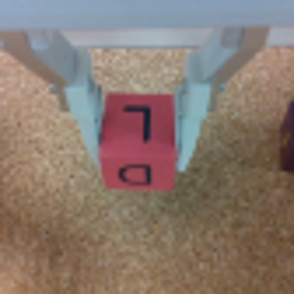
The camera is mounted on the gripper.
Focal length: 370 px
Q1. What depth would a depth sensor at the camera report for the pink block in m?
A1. 0.176 meters.

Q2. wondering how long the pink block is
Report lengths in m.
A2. 0.048 meters.

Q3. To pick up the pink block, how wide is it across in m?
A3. 0.034 meters.

